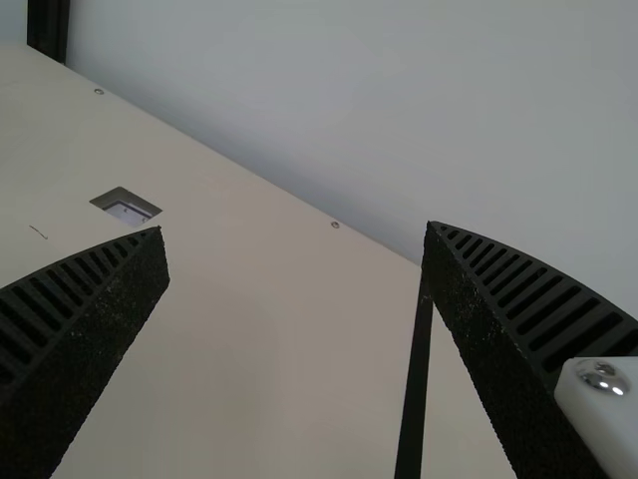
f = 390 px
### Between pixel (297,148) and pixel (521,303), what's closest to the camera?
pixel (521,303)

### Between pixel (83,22) and pixel (168,220), what's closest to the camera?
pixel (168,220)

### Between pixel (255,90) and pixel (163,362), what's closest to the camera?
pixel (163,362)

### How far does the camera sit from pixel (478,138)?
around 22.4 inches

### how far pixel (478,138) from pixel (168,220)
around 17.4 inches

### What distance separates pixel (163,362) from pixel (255,90)?
around 17.9 inches

